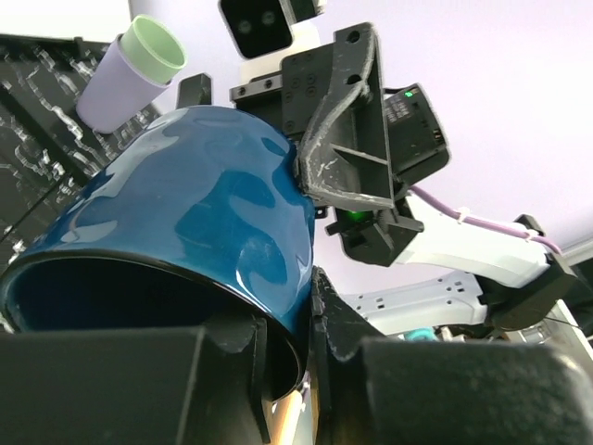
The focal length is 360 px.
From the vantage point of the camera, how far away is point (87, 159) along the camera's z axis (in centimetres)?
49.0

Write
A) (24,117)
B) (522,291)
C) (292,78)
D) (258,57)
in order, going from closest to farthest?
(292,78) < (258,57) < (522,291) < (24,117)

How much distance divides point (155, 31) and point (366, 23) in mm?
410

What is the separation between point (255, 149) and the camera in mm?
131

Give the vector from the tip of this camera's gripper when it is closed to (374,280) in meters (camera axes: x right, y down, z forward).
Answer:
(0.181, 0.107, 0.692)

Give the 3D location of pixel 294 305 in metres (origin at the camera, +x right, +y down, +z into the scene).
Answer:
(-0.001, 0.024, 0.109)

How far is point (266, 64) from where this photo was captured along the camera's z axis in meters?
0.250

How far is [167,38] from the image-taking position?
0.502 meters

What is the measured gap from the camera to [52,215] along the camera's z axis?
0.411 meters

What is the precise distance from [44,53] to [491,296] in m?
0.706

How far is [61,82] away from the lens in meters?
0.523

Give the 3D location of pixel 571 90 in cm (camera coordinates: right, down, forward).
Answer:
(45.7, -22.7, 59.7)

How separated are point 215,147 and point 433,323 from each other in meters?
0.427

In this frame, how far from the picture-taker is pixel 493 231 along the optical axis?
38.6 cm

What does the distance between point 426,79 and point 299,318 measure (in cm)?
64.0

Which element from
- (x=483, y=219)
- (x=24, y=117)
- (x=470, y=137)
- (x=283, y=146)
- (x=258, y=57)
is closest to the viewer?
(x=283, y=146)

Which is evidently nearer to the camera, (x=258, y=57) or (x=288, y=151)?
(x=288, y=151)

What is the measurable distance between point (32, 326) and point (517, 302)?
0.464 m

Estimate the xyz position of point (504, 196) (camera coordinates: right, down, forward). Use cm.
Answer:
(40.2, -5.8, 69.7)

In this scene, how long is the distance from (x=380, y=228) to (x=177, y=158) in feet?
0.730

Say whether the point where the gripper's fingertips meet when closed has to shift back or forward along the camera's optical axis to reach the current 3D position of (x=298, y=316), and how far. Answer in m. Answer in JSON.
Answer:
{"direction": "back", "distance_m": 0.038}

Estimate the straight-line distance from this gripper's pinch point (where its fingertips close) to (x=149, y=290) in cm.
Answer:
6.6

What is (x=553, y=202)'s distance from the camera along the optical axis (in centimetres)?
68.2

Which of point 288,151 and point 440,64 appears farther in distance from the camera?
point 440,64

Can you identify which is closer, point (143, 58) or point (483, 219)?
point (483, 219)

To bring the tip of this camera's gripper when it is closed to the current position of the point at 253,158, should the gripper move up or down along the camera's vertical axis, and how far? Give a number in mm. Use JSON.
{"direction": "up", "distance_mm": 43}

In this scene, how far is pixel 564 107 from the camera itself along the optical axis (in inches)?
24.01
